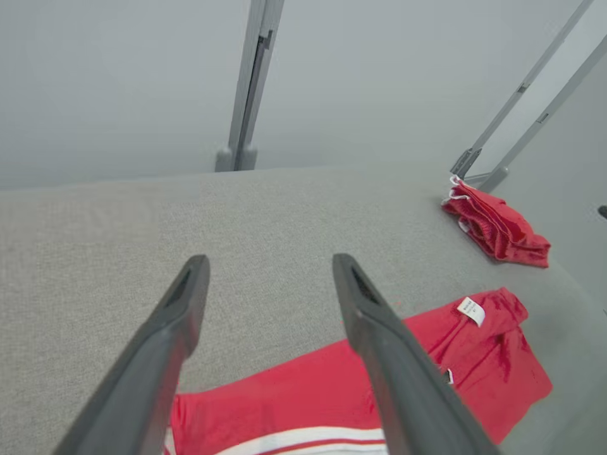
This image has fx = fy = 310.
how about the spot at (391, 423), is it farther than 9.7 cm from the camera
1: No
2: Yes
1
I want to know how far the spot at (562, 119) is from the camera.
1: 104.7 cm
2: 50.6 cm
1
Check the photo: how much farther is the spot at (406, 104) than the spot at (175, 316)?
1: 166.0 cm
2: 87.1 cm
3: 24.0 cm
4: 45.7 cm
2
Compare the depth of the spot at (38, 357) and the spot at (286, 309). Which is farther?
1: the spot at (38, 357)
2: the spot at (286, 309)
2
What's the depth of the spot at (69, 138) in this frame?
1: 54.4 cm
2: 33.0 cm
3: 89.7 cm
1
